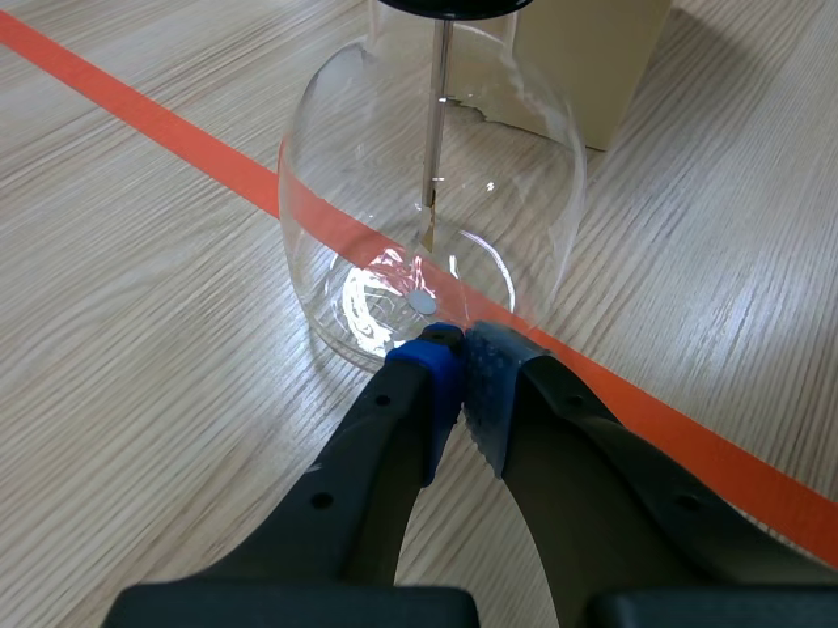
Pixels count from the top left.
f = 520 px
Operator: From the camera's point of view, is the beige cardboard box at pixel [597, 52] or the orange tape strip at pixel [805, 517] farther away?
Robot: The beige cardboard box
